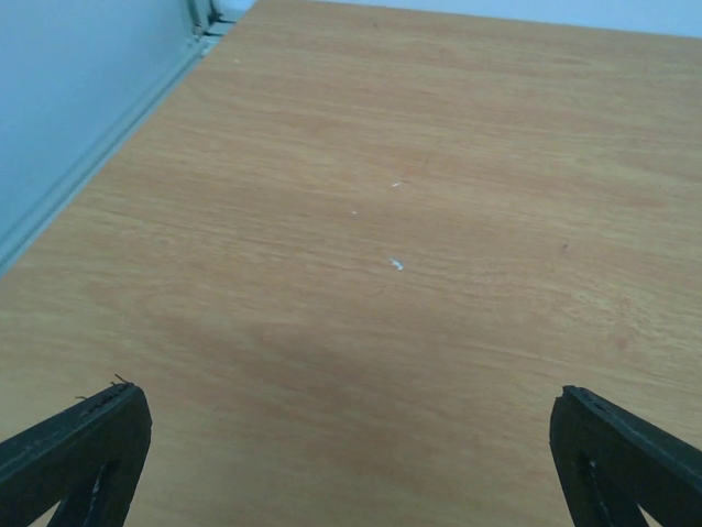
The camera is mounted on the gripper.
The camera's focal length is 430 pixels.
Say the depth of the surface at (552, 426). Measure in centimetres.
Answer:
The surface at (552, 426) appears at a camera distance of 9.5cm.
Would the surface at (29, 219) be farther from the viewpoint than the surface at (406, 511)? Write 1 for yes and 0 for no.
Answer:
1
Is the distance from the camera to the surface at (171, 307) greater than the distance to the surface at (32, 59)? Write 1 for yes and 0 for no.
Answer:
0
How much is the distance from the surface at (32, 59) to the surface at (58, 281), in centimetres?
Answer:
The distance separating the surface at (32, 59) and the surface at (58, 281) is roughly 17.7cm.
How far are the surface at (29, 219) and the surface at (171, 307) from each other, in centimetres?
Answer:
The surface at (29, 219) and the surface at (171, 307) sit about 16.0cm from each other.
